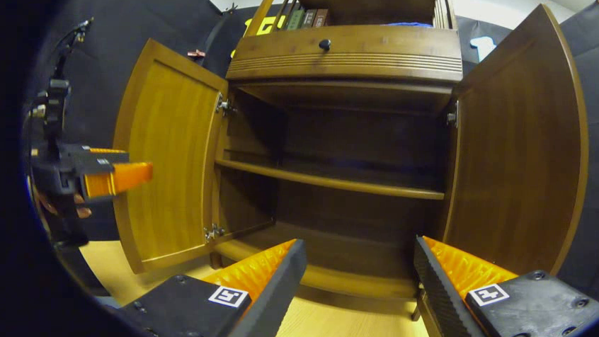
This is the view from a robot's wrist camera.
1. I want to know how far the small dark knob at (325, 44) is from the camera. Measure in cm. No need to be exact.
42cm
2. The spot at pixel (544, 192) is how far from the camera? Measure in cm. No need to be exact.
10cm
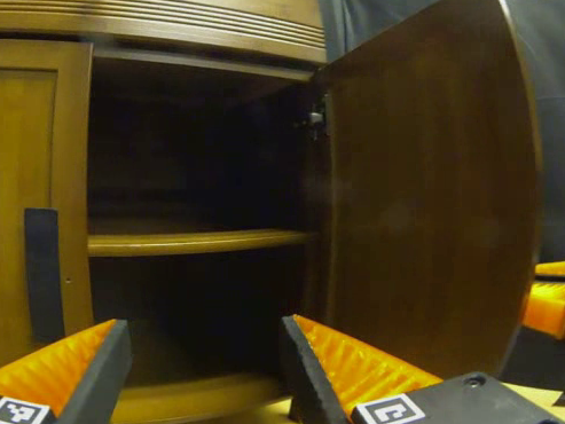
3. I want to know how far the shoe cabinet at (96, 0) is from the camera. Measure in cm. No need to be exact.
28cm
4. The spot at pixel (81, 122) is how far from the camera? Measure in cm. No need to be exact.
29cm
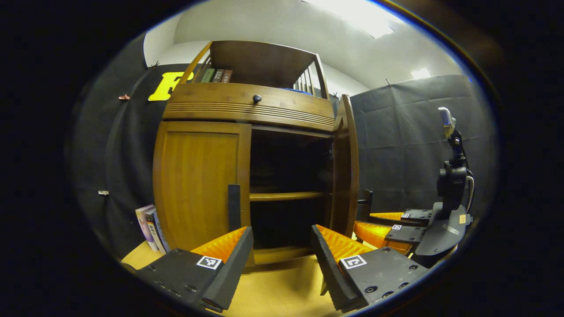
5. I want to know how far the small dark knob at (257, 98) is from the camera. Measure in cm. No need to be exact.
37cm
6. The shelf at (288, 196) is how far from the camera? Measure in cm. No need to be exact.
39cm
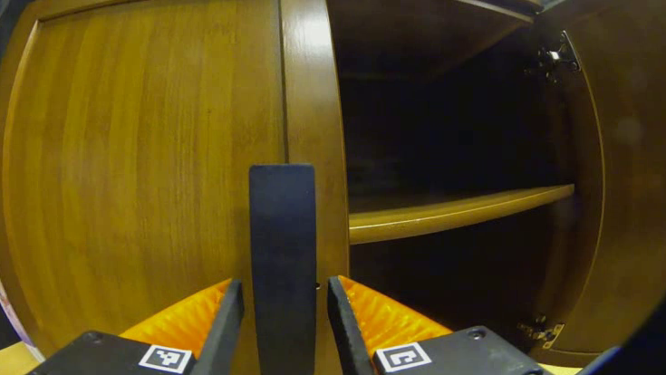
7. I want to know how far the handle at (284, 264) is from the camera. Measure in cm. No need to be exact.
12cm
8. The spot at pixel (185, 113) is how far from the camera? Measure in cm. No need to be exact.
15cm
